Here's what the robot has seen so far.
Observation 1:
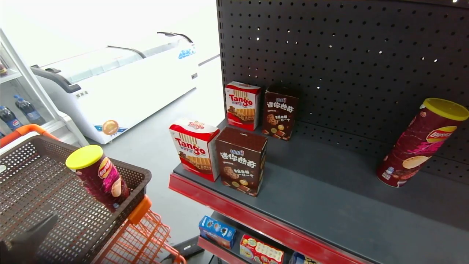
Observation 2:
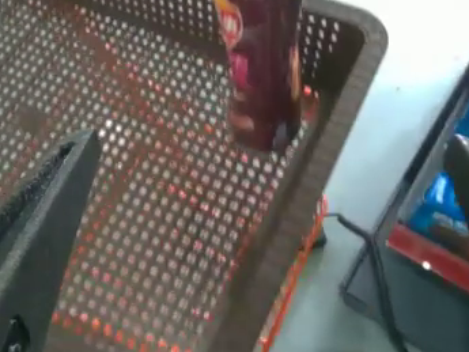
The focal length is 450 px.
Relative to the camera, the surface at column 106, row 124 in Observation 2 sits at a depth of 0.414 meters.
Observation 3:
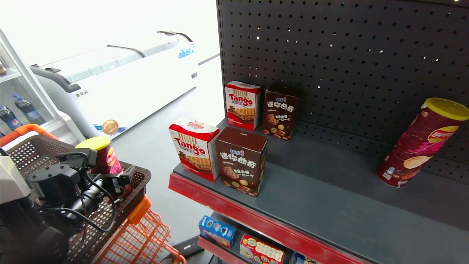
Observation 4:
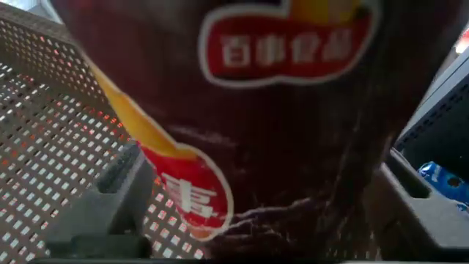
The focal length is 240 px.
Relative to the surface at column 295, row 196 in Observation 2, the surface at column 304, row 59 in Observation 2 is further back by 0.105 meters.
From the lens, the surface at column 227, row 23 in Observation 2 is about 0.245 meters away.
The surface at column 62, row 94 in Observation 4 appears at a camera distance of 0.282 meters.
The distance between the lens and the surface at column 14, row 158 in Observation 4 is 0.246 meters.
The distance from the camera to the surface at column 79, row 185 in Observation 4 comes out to 0.233 meters.
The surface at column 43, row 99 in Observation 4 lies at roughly 0.280 meters from the camera.
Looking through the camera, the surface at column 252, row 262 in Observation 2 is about 0.352 meters away.
